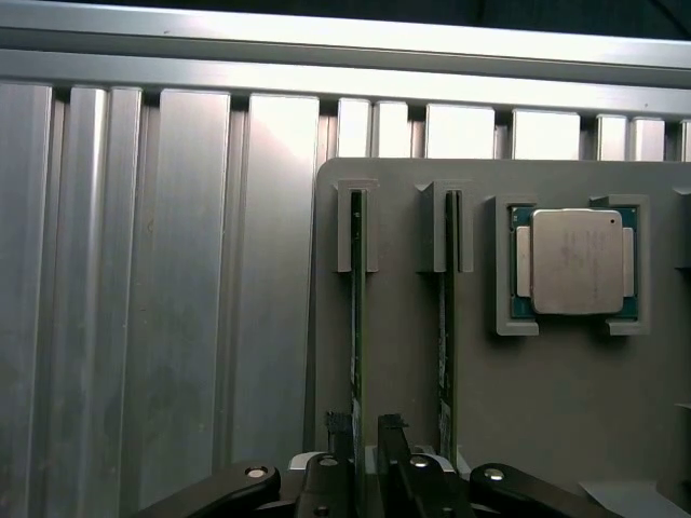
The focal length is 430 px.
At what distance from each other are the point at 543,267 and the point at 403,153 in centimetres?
7.7

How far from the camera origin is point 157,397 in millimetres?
188

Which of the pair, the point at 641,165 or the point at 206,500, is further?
the point at 641,165

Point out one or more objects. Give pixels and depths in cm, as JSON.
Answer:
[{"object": "processor chip", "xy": [577, 262], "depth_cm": 17.0}, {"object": "grey holder", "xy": [410, 356], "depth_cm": 18.1}]

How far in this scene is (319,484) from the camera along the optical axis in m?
0.086

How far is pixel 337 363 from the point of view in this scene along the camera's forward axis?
0.182 meters

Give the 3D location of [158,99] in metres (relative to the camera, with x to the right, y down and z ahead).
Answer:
(-0.085, -0.075, 0.193)

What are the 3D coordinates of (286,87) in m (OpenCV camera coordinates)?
(-0.026, -0.080, 0.191)

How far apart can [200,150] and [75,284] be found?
3.23 inches

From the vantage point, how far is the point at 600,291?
0.171 m

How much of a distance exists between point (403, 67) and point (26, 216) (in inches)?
7.21

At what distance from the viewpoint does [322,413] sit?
0.181 metres

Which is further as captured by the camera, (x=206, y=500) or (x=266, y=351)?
(x=266, y=351)

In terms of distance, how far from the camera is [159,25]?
189 millimetres

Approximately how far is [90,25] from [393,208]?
0.520ft

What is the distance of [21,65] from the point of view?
0.188 meters

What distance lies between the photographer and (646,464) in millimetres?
185
